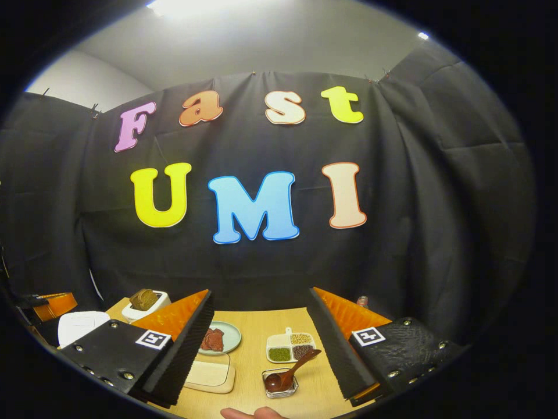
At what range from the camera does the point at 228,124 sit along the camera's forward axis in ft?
2.314

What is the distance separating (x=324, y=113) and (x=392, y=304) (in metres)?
1.059

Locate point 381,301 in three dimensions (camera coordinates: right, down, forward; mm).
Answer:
(490, 470, 672)

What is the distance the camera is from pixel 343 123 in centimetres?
74.4

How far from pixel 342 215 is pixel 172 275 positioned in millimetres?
757

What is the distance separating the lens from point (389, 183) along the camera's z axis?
27.98 inches

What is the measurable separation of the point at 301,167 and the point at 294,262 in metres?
0.420

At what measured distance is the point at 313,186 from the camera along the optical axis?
716mm

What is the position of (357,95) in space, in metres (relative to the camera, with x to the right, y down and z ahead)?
(0.447, -0.694, 0.766)

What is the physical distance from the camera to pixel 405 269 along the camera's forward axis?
2.157 ft

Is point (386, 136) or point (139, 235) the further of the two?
point (386, 136)

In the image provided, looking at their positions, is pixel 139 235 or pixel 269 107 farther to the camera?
pixel 269 107

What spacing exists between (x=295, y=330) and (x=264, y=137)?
847mm

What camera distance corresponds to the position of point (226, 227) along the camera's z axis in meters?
0.683

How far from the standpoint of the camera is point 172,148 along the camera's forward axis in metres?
0.669

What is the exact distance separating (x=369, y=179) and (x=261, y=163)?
46.2 centimetres

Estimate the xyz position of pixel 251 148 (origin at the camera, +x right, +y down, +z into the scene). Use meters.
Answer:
(-0.104, -0.278, 0.709)

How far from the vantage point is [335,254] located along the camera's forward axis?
70.5 cm

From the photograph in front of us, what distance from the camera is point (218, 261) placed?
677 millimetres

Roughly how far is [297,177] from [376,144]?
0.443 metres
